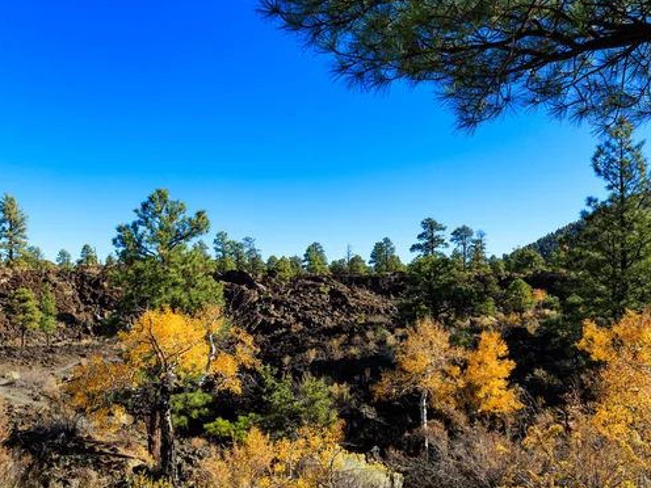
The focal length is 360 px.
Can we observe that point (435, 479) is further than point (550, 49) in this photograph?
Yes

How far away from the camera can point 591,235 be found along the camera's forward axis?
757 inches

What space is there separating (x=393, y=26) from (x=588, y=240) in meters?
20.4

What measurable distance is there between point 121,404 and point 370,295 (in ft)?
126

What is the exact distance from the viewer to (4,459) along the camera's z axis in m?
8.68

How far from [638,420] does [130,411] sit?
19.0 meters

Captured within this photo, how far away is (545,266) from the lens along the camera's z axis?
54699 mm

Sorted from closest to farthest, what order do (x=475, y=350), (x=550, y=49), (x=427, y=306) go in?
(x=550, y=49) → (x=475, y=350) → (x=427, y=306)

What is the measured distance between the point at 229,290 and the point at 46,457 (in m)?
31.8

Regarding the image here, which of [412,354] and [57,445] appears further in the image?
[412,354]

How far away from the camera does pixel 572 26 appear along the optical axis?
3.61m

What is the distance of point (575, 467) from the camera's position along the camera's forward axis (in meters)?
8.05

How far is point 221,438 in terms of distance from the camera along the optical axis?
17.7m

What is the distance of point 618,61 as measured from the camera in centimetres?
434

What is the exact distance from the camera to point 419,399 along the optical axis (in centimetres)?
2156

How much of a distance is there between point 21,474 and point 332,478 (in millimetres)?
7992

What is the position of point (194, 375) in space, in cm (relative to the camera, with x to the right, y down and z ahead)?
(-515, 521, 1380)

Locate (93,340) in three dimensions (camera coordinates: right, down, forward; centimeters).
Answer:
(-2388, 999, 3579)

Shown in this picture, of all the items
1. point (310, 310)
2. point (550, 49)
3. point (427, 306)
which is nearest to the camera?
point (550, 49)

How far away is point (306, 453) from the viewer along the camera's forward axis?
38.9 feet

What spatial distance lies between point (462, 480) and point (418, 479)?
1869 mm

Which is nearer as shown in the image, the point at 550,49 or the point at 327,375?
the point at 550,49

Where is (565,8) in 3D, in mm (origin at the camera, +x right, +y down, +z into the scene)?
(2320, -2281, 3621)
